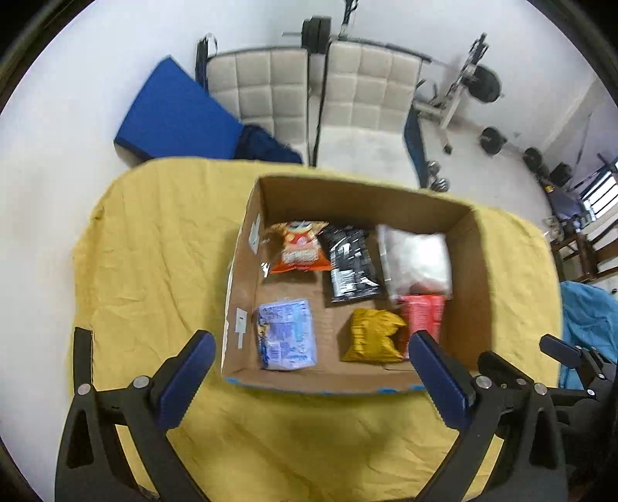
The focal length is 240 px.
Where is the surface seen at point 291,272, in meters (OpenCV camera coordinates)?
(-0.030, 0.016, 0.365)

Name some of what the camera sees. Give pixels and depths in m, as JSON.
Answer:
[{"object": "yellow cloth", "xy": [154, 278], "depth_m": 0.343}, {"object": "blue-white tissue pack", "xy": [286, 334], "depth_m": 0.302}, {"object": "open cardboard box", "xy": [469, 270], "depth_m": 0.316}, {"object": "orange snack bag", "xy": [299, 253], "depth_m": 0.323}, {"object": "yellow bag", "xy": [370, 336], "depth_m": 0.298}, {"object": "red packet", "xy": [423, 313], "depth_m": 0.303}]

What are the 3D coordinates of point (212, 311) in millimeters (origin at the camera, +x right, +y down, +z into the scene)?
(-153, 76, 338)

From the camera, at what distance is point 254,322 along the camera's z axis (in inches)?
13.21

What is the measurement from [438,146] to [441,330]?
1887mm

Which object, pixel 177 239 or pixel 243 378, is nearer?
pixel 243 378

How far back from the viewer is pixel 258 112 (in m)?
0.77

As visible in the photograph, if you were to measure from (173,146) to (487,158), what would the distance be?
246.9 cm

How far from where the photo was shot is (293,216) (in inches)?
15.11

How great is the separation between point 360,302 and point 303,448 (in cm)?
24.8

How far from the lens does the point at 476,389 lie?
2.44 inches

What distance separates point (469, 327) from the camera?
295mm

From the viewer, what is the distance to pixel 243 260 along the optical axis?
28.7 centimetres

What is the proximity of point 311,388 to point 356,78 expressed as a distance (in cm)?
105.4

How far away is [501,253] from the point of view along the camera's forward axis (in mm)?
413

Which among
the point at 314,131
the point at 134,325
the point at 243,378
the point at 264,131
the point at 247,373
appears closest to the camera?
the point at 243,378

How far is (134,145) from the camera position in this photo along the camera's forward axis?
40.1cm

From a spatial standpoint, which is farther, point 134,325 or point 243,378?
point 134,325
